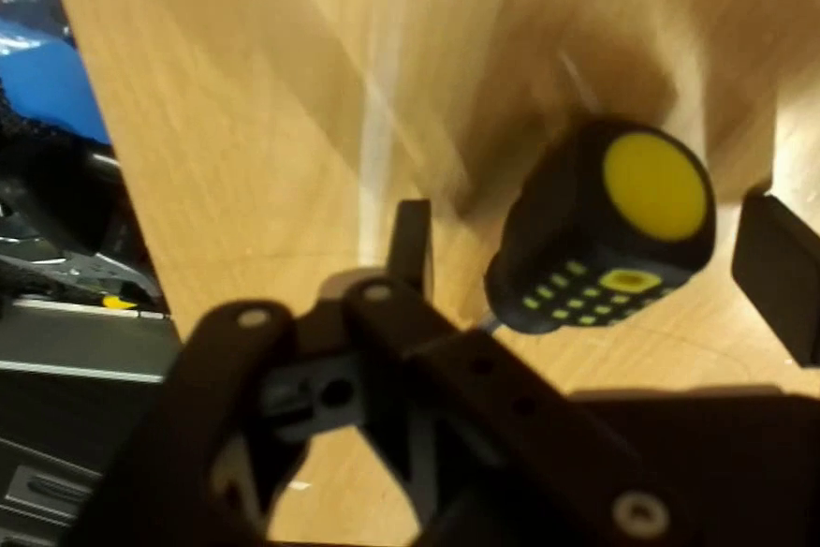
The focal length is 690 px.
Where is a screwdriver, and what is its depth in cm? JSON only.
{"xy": [610, 222], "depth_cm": 12.6}
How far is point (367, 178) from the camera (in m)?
0.165
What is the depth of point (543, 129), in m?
0.152
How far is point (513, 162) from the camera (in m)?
0.159
